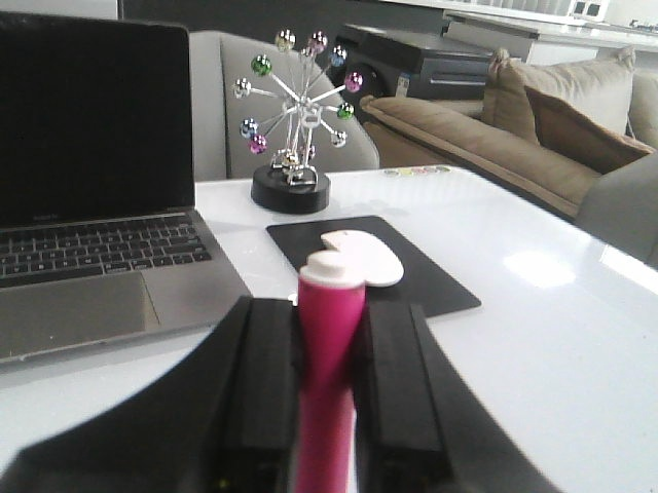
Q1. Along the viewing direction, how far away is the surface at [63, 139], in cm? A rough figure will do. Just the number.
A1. 51

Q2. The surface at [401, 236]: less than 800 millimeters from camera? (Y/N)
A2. Y.

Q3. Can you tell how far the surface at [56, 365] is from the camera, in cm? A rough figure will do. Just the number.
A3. 37

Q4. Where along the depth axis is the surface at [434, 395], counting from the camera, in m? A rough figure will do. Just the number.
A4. 0.08

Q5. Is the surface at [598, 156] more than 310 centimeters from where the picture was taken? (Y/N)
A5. N.

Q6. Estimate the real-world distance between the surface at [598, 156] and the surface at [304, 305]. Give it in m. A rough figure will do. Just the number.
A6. 1.33

